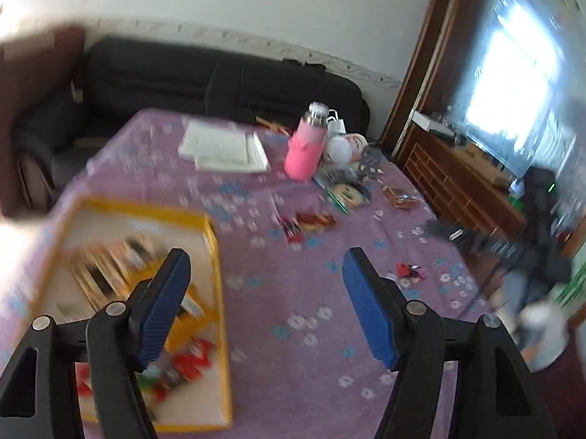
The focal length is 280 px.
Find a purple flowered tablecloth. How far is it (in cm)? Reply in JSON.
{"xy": [302, 289], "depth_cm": 41.5}
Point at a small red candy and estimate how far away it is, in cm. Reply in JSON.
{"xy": [409, 270], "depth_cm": 49.5}
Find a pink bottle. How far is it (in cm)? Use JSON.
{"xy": [304, 149], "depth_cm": 64.4}
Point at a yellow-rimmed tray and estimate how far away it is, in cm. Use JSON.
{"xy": [214, 244], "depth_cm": 39.2}
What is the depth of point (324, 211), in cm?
59.8
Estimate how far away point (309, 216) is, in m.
0.556
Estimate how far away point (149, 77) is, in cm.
146.6
